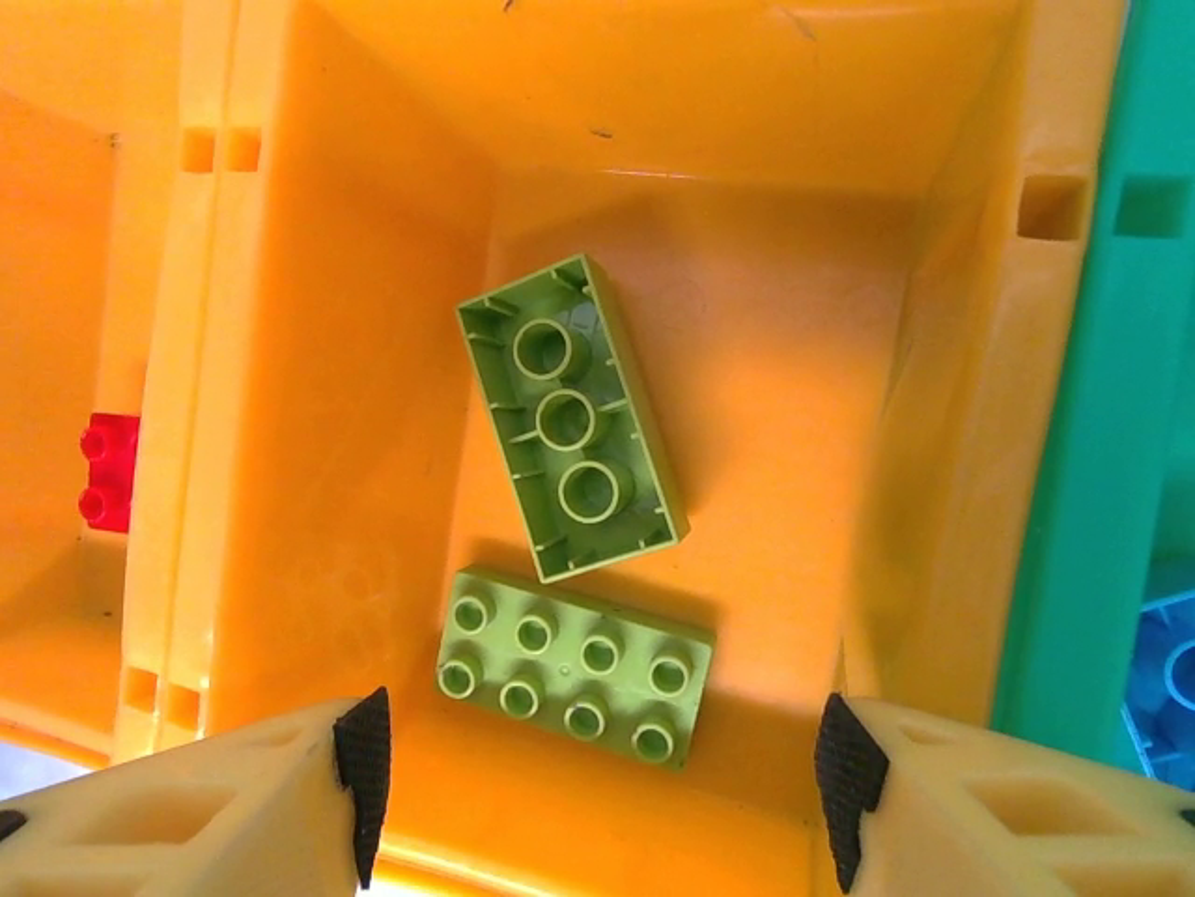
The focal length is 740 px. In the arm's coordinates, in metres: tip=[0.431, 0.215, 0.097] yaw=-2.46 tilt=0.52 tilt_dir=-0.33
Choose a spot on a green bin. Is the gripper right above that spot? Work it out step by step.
Green bin: at (1102, 468)
Spot straight below the gripper: (701, 603)
Error right in the picture ≈ 0.058 m
Error up in the picture ≈ 0.034 m
Picture right, in the arm's axes = (cos(yaw), sin(yaw)) = (cos(-2.46), sin(-2.46)) = (-0.777, -0.630)
Picture up, in the arm's axes = (-sin(yaw), cos(yaw)) = (0.630, -0.777)
Move = error right × picture right + error up × picture up = 0.058 × (-0.777, -0.630) + 0.034 × (0.630, -0.777) = (-0.024, -0.063) m
Target = tip + move = (0.431, 0.215) + (-0.024, -0.063) = (0.407, 0.152) m
Length of the move = √((-0.024)² + (-0.063)²) = 0.067 m
Lined up (within 0.02 m)? 0.067 ≥ 0.02, so no
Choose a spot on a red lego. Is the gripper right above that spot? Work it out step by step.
Red lego: at (109, 471)
Spot straight below the gripper: (701, 603)
Error right in the picture ≈ -0.152 m
Error up in the picture ≈ 0.030 m
Picture right, in the arm's axes = (cos(yaw), sin(yaw)) = (cos(-2.46), sin(-2.46)) = (-0.777, -0.630)
Picture up, in the arm's axes = (-sin(yaw), cos(yaw)) = (0.630, -0.777)
Move = error right × picture right + error up × picture up = -0.152 × (-0.777, -0.630) + 0.030 × (0.630, -0.777) = (0.137, 0.072) m
Target = tip + move = (0.431, 0.215) + (0.137, 0.072) = (0.568, 0.287) m
Length of the move = √(0.137² + 0.072²) = 0.155 m
Lined up (within 0.02 m)? 0.155 ≥ 0.02, so no
